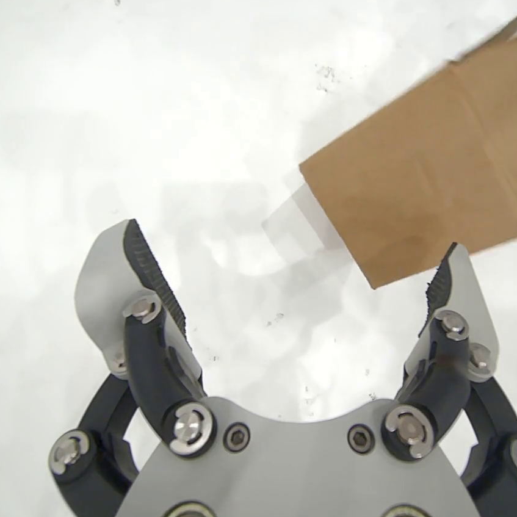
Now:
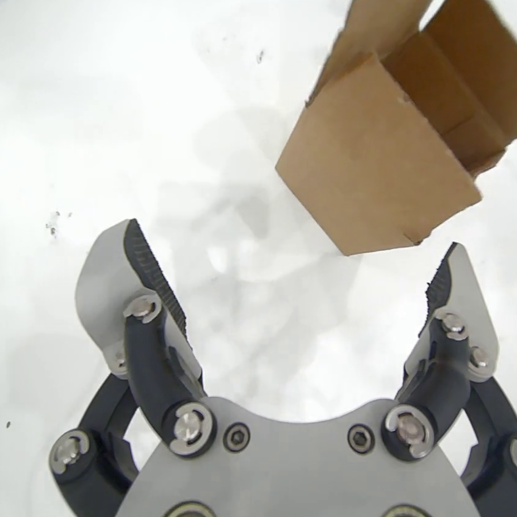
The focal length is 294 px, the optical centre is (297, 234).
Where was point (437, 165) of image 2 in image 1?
moved
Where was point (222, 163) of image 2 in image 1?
[99, 104]
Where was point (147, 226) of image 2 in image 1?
[41, 176]
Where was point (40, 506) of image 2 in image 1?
[4, 446]
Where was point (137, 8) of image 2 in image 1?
out of view
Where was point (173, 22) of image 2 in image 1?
out of view
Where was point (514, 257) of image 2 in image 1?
hidden
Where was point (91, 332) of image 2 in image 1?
on the gripper
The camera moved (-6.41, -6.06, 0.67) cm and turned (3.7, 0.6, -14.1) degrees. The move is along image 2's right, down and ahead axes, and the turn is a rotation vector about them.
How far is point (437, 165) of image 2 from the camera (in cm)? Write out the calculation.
In image 1: it moved, so can't triangulate
Depth by eye ≈ 10.2 cm
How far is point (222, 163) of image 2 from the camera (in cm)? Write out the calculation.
In image 1: (99, 104)
Lens distortion: too large to triangulate
Depth by eye ≈ 19.3 cm
